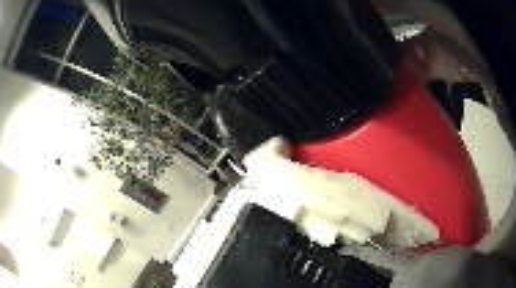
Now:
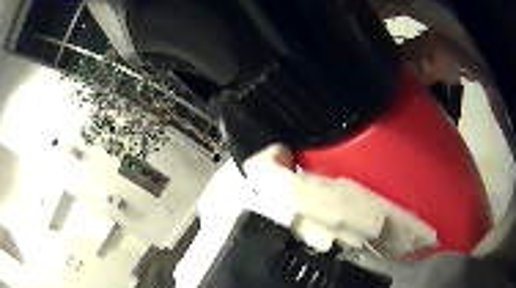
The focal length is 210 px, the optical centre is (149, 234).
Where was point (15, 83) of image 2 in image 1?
[14, 101]
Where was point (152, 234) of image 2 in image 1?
[152, 249]
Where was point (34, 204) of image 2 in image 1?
[34, 221]
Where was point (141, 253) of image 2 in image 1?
[142, 268]
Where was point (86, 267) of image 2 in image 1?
[87, 282]
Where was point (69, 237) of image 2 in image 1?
[70, 253]
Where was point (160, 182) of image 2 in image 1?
[160, 200]
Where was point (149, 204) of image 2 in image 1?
[149, 221]
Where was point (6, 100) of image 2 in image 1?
[6, 118]
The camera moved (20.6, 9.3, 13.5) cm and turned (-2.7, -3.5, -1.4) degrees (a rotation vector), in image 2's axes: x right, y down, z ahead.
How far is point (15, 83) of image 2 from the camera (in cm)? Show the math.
Match in image 1: (14, 101)
Lens distortion: too large to triangulate
Estimated depth ≈ 244.7 cm
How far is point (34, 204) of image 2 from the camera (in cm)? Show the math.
Match in image 1: (34, 221)
Lens distortion: too large to triangulate
Estimated depth ≈ 321.7 cm
